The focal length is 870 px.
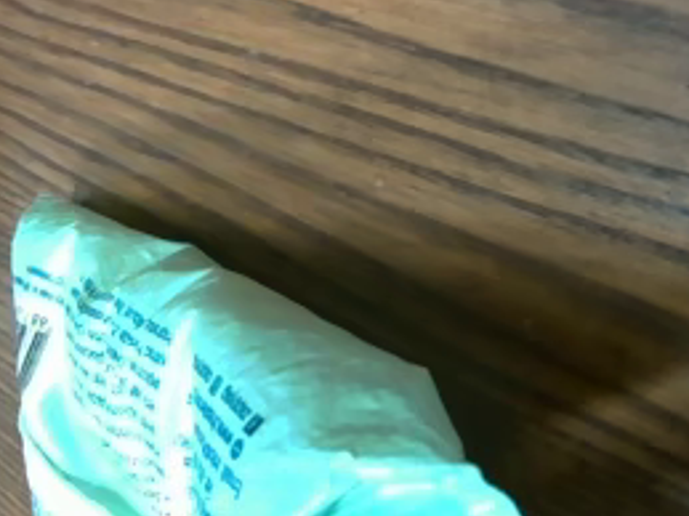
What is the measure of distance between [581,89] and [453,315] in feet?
0.11

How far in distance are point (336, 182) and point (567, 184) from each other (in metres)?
0.03

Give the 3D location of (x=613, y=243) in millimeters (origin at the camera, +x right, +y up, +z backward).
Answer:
(30, 2, -99)

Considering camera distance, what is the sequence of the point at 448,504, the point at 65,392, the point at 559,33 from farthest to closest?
the point at 65,392 → the point at 559,33 → the point at 448,504

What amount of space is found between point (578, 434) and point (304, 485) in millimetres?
44

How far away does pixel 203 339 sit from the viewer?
3.83 inches

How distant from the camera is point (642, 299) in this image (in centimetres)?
9.8

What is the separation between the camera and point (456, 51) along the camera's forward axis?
106 mm

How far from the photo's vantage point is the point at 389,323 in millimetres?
121

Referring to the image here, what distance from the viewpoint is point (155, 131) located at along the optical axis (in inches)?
5.63

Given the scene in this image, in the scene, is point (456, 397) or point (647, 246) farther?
point (456, 397)

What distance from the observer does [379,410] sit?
0.09 meters

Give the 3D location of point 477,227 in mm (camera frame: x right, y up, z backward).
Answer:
(17, 4, -109)

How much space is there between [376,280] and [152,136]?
0.05 meters

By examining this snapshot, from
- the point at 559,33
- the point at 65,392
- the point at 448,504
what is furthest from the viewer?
the point at 65,392

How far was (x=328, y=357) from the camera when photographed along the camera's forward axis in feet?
0.30

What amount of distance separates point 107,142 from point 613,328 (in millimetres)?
93

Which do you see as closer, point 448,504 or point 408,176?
point 448,504

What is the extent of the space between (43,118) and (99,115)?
17 mm

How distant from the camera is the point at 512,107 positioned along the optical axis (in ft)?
0.34

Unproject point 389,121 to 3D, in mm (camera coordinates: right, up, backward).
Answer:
(6, 18, -114)

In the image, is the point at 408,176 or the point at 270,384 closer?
the point at 270,384

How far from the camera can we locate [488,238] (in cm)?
10.9
